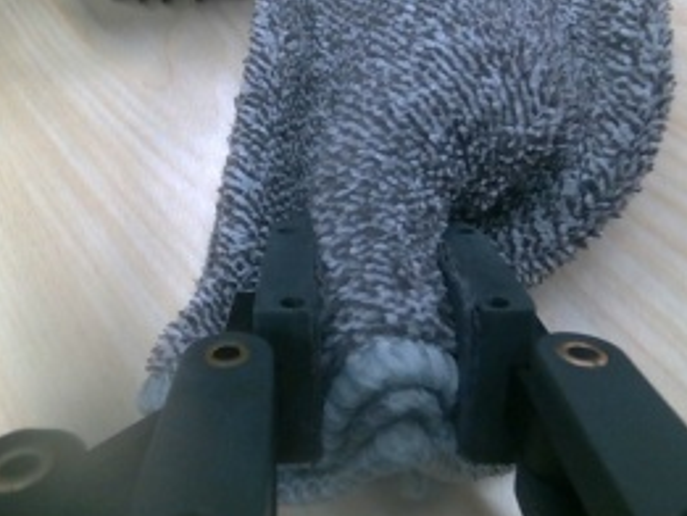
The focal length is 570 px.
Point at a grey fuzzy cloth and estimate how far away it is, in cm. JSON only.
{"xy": [451, 111], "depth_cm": 8.7}
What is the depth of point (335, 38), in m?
0.10
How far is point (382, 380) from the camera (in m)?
0.07
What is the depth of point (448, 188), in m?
0.09
